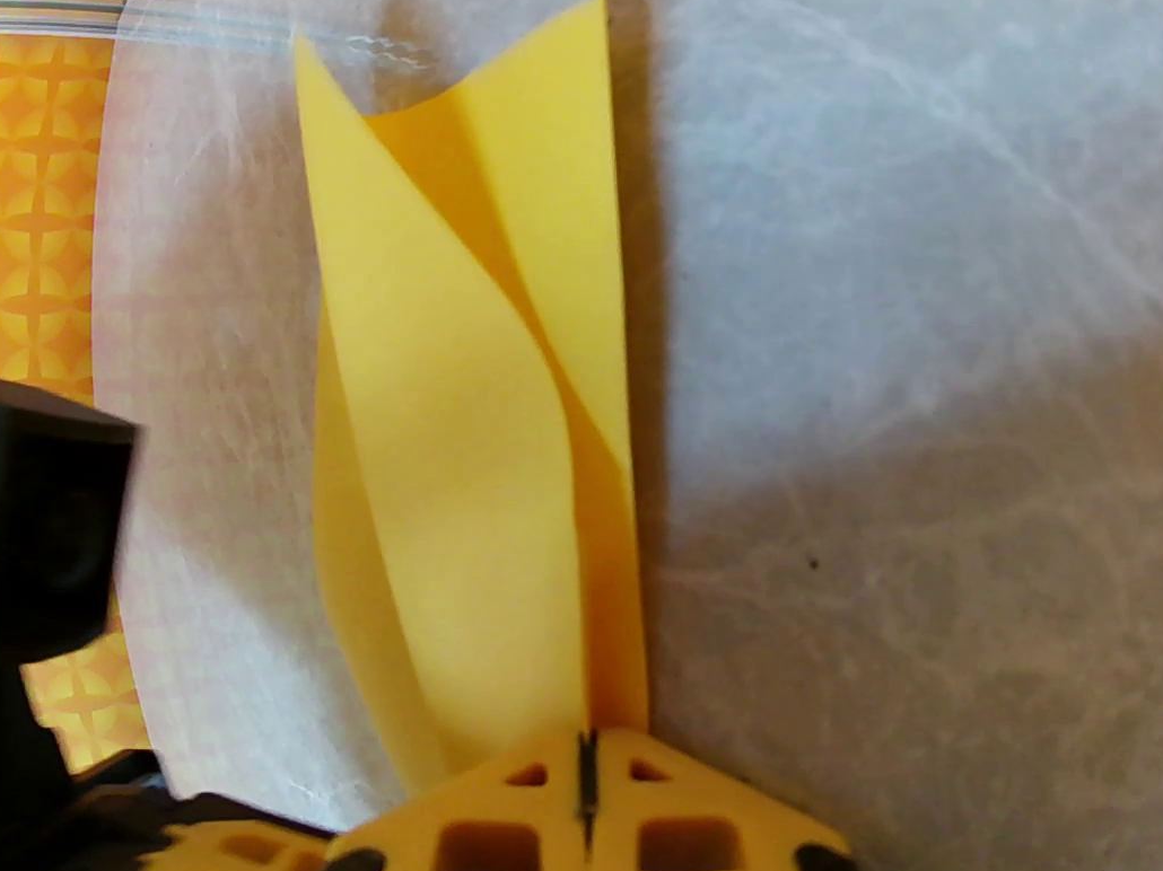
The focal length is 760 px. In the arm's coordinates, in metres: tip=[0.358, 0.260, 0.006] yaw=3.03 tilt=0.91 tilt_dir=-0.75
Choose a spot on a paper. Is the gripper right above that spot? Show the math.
Paper: at (474, 465)
Going straight down, the gripper lands at: (615, 727)
Error right in the image ≈ -0.017 m
Error up in the image ≈ 0.035 m
Image right, in the arm's axes = (cos(yaw), sin(yaw)) = (cos(3.03), sin(3.03)) = (-0.994, 0.111)
Image up, in the arm's axes = (-sin(yaw), cos(yaw)) = (-0.111, -0.994)
Move = error right × image right + error up × image up = -0.017 × (-0.994, 0.111) + 0.035 × (-0.111, -0.994) = (0.013, -0.037) m
New position = tip + move = (0.358, 0.260) + (0.013, -0.037) = (0.371, 0.223) m
Distance to move = √(0.013² + (-0.037)²) = 0.039 m
Lined up (within 0.02 m)? 0.039 ≥ 0.02, so no
